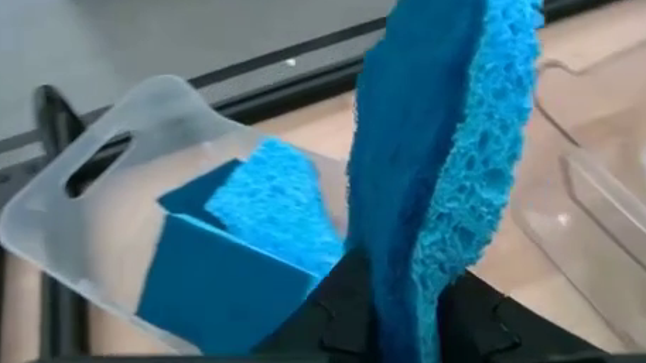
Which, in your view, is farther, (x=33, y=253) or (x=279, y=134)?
(x=279, y=134)

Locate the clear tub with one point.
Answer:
(74, 199)

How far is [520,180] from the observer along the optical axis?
324mm

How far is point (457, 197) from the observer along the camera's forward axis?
7.1cm

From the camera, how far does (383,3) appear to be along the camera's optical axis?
5.990 feet

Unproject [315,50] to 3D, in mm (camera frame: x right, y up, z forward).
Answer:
(-25, 490, 1703)

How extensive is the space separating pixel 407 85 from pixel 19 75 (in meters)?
2.166

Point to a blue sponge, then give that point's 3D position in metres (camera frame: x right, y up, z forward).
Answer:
(447, 127), at (0.019, 0.008, 0.071)

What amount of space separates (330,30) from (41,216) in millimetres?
1610

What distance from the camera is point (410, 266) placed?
0.073 m

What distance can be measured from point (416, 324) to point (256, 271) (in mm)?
173

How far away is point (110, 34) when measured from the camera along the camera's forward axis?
192.3cm

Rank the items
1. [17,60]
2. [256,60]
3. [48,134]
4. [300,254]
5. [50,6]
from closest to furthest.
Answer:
1. [300,254]
2. [48,134]
3. [256,60]
4. [17,60]
5. [50,6]

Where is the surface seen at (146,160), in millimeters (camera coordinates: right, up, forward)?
(-135, 16, 356)

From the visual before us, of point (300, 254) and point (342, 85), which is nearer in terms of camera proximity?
point (300, 254)

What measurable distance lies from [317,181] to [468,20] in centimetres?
20.5

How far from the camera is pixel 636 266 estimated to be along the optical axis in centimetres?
27.6

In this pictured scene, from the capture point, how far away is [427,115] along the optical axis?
0.077 metres

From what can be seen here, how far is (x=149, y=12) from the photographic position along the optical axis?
1989mm
